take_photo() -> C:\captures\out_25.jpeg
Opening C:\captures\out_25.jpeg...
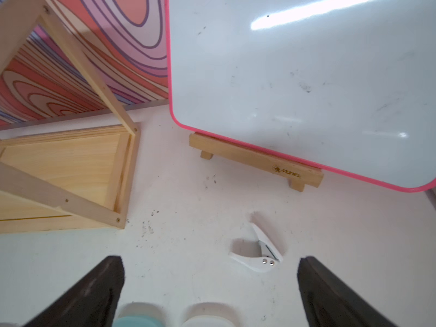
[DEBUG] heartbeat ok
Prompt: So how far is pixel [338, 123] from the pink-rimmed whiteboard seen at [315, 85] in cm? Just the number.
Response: 5.1

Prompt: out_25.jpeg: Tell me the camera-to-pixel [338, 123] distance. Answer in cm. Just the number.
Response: 21.8

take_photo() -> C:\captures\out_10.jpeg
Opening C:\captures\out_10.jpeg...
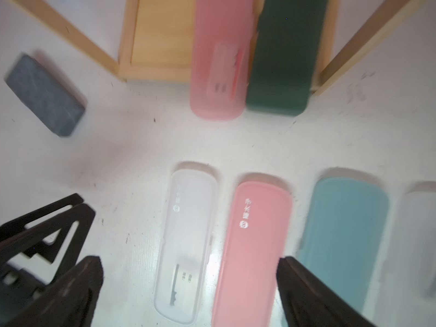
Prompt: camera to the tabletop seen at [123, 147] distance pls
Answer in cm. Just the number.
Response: 30.3

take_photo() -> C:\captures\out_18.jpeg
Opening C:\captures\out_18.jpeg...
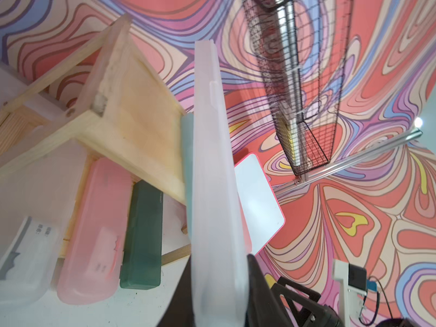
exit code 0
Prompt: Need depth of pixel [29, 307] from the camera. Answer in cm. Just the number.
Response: 22.7

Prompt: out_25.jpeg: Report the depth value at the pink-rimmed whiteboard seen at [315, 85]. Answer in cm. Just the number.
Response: 20.9

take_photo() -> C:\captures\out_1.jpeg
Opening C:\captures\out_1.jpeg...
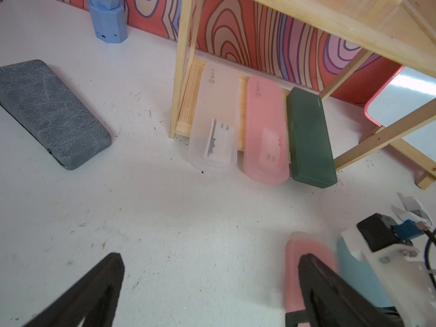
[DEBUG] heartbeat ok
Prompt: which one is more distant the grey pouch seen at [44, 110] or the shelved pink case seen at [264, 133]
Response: shelved pink case

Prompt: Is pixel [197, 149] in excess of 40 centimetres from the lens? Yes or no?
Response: no

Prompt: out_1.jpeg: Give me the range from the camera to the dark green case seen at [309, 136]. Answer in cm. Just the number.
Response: 33.7

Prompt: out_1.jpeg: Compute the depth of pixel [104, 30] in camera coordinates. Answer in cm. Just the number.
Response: 33.7

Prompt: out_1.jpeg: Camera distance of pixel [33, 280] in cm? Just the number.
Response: 18.6

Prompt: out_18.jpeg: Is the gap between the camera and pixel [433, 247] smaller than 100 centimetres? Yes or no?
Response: yes

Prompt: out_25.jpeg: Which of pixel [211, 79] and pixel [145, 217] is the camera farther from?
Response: pixel [145, 217]

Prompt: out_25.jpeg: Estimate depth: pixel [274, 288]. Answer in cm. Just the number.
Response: 23.9

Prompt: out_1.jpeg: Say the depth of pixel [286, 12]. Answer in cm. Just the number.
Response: 14.8

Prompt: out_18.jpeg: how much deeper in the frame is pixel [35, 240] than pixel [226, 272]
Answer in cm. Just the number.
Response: 15.2

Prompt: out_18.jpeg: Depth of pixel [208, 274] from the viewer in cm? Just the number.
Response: 7.0

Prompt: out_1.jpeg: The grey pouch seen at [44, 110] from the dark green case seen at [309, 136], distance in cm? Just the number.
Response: 40.7

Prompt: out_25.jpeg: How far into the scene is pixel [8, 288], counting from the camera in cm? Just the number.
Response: 26.8

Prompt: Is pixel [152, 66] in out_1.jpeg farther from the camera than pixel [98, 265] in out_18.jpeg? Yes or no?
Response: yes

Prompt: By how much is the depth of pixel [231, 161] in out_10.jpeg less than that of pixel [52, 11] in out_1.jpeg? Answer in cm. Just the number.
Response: 6.6

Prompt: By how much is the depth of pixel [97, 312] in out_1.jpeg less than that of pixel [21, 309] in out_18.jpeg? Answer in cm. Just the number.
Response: 14.3

